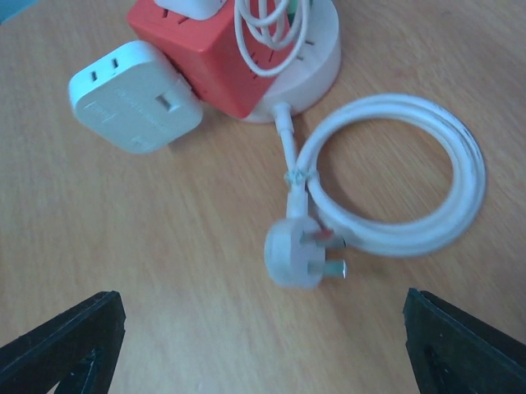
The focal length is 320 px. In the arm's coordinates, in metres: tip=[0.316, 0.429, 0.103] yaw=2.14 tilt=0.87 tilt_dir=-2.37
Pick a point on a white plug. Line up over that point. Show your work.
White plug: pixel (130, 96)
Going straight down, the gripper lands at: (300, 318)
Gap right in the image ≈ -0.076 m
Gap up in the image ≈ 0.106 m
Image right, in the arm's axes = (cos(yaw), sin(yaw)) = (cos(2.14), sin(2.14)) = (-0.539, 0.842)
Image up, in the arm's axes = (-sin(yaw), cos(yaw)) = (-0.842, -0.539)
Move = gap right * image right + gap up * image up = -0.076 * (-0.539, 0.842) + 0.106 * (-0.842, -0.539) = (-0.048, -0.121) m
Target = tip + move = (0.316, 0.429) + (-0.048, -0.121) = (0.268, 0.308) m
Distance to move = sqrt((-0.048)^2 + (-0.121)^2) = 0.130 m
Already lined up (within 0.02 m)? 0.130 >= 0.02, so no
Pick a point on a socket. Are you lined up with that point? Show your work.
Socket: pixel (201, 49)
Going straight down, the gripper lands at: (300, 318)
Gap right in the image ≈ -0.028 m
Gap up in the image ≈ 0.108 m
Image right, in the arm's axes = (cos(yaw), sin(yaw)) = (cos(2.14), sin(2.14)) = (-0.539, 0.842)
Image up, in the arm's axes = (-sin(yaw), cos(yaw)) = (-0.842, -0.539)
Move = gap right * image right + gap up * image up = -0.028 * (-0.539, 0.842) + 0.108 * (-0.842, -0.539) = (-0.076, -0.082) m
Target = tip + move = (0.316, 0.429) + (-0.076, -0.082) = (0.240, 0.347) m
Distance to move = sqrt((-0.076)^2 + (-0.082)^2) = 0.112 m
Lined up (within 0.02 m)? 0.112 >= 0.02, so no
